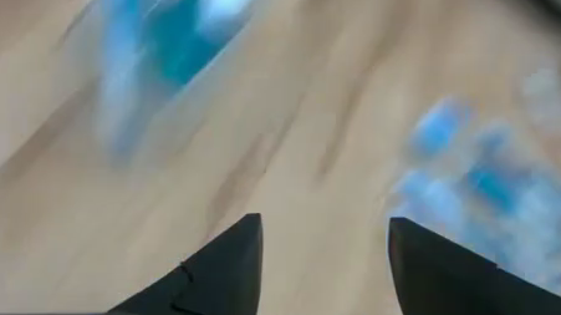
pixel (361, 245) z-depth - 29.0 cm
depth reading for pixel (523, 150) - 41.6 cm
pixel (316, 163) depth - 30.4 cm
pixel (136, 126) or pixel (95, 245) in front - pixel (95, 245)
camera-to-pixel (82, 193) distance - 23.2 cm
